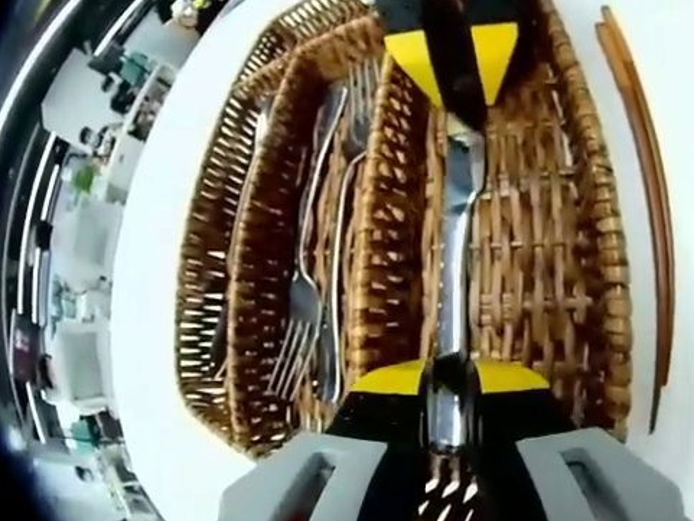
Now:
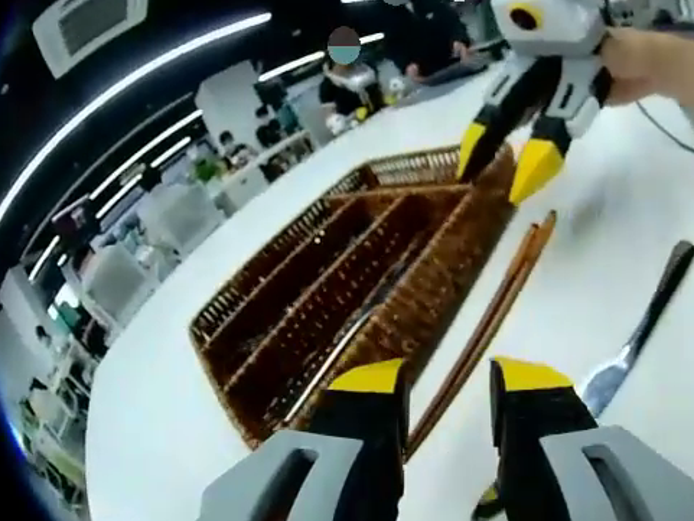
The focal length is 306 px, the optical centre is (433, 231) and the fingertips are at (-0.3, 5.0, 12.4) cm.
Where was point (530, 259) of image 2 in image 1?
[629, 64]
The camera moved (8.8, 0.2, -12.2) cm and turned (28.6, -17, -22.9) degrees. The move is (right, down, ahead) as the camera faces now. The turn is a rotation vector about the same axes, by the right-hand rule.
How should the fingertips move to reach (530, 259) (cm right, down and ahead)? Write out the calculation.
Match in image 1: (629, 64)
Lens distortion: too large to triangulate
Estimated depth ≈ 22.5 cm
Right of the camera ≈ 7.4 cm
Down from the camera ≈ 2.1 cm
From the fingertips = (right, down, depth) − fingertips = (7.4, 2.1, 22.5) − (-0.3, 5.0, 12.4) = (7.7, -2.9, 10.1) cm
Between the fingers? no
